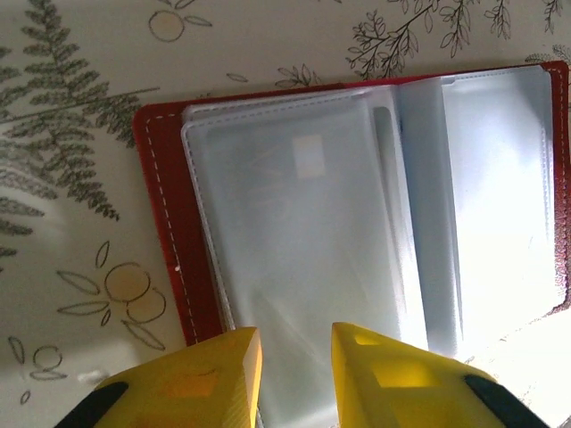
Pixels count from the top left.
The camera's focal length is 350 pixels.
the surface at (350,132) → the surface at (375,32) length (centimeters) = 3.6
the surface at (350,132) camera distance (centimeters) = 10.6
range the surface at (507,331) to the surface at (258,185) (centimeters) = 11.8
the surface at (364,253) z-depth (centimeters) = 11.1
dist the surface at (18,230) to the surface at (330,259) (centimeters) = 8.0
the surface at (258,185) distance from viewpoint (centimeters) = 9.5
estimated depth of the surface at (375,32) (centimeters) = 11.2
